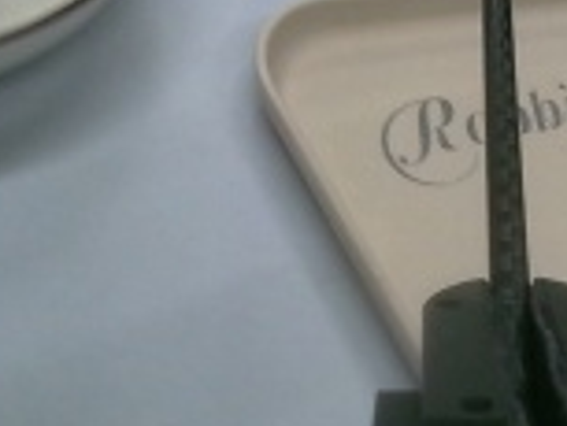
Query: I want the one farther from the camera, the point at (x=435, y=31) or the point at (x=109, y=257).
Result: The point at (x=435, y=31)
Query: what is distance of the point at (x=94, y=242) to the camera
Roughly is fine.
Result: ~20 cm
Query: Could you estimate how far the point at (x=561, y=138) is from the camera? Roughly is fine.
Result: ~25 cm
Query: Quick one: the point at (x=383, y=375) or the point at (x=461, y=364), which is farther out from the camera?
Result: The point at (x=383, y=375)
Query: If I'm looking through this camera, how far away is the point at (x=101, y=342)? Roughly is fine.
Result: ~18 cm
Query: How far from the point at (x=383, y=375) is the point at (x=94, y=242)? Roughly is fine.
Result: ~7 cm
Query: From the point at (x=101, y=342), how far is the point at (x=561, y=138)? Roughly is fine.
Result: ~15 cm
